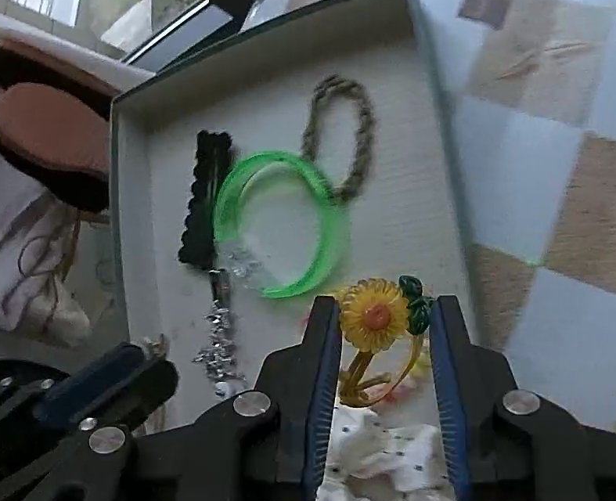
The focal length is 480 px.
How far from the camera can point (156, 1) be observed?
5.625ft

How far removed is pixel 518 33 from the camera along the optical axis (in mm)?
205

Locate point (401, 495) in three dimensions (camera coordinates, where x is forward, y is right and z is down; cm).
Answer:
(20.6, 4.0, 11.8)

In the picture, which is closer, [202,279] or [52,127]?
[202,279]

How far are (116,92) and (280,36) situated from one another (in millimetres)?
456

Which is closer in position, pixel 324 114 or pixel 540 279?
pixel 540 279

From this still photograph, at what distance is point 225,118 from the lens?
0.946ft

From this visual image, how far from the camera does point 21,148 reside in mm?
430

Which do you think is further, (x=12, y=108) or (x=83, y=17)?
(x=83, y=17)

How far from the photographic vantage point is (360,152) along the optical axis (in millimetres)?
238

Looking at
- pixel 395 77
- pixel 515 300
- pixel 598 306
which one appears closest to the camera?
pixel 598 306

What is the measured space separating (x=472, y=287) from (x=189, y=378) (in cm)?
19.0

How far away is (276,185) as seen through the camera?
266 mm

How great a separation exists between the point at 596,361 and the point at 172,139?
284mm

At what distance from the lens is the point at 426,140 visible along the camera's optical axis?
22.5 centimetres

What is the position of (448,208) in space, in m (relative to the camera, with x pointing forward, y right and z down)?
(0.219, 0.065, -0.019)

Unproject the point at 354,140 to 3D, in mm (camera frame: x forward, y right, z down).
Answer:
(243, 23, -57)

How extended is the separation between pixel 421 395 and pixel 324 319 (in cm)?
13.3

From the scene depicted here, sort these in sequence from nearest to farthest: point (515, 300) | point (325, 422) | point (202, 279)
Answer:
point (325, 422) < point (515, 300) < point (202, 279)

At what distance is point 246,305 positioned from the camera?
275 millimetres

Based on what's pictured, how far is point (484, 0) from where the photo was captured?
0.213 meters

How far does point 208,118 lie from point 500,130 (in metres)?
0.180
